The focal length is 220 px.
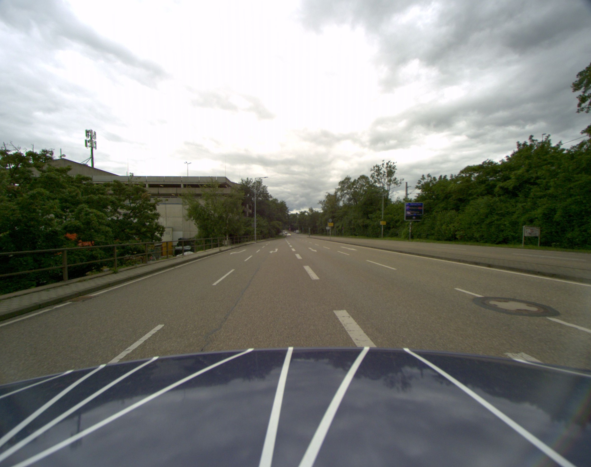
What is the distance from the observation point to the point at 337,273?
8.75 metres

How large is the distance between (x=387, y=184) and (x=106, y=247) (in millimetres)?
43322

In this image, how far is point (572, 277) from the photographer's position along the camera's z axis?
6.61 meters

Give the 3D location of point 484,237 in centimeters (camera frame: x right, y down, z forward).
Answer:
(1669, 40, 2027)

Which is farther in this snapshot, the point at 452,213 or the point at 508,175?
the point at 452,213

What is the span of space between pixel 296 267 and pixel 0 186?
383 inches

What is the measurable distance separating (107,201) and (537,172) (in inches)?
1155

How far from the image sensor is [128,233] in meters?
12.9

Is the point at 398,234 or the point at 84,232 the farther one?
the point at 398,234

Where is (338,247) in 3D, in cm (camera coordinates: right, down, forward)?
(430, 137, 2255)

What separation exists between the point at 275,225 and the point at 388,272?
6236cm

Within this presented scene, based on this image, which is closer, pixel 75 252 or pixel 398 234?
pixel 75 252

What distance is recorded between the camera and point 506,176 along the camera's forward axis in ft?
69.6

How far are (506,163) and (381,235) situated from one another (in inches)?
843

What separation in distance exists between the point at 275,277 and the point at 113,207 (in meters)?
8.99

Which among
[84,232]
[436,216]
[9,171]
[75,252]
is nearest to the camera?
[75,252]

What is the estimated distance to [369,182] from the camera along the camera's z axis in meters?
43.9

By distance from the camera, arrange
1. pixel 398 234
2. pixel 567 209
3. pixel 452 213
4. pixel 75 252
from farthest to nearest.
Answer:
1. pixel 398 234
2. pixel 452 213
3. pixel 567 209
4. pixel 75 252

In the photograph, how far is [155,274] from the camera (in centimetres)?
950

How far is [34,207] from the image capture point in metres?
6.10

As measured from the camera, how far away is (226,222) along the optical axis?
30.2m

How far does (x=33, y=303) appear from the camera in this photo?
5205 millimetres

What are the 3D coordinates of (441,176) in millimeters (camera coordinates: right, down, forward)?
(19266, -7542, 30220)
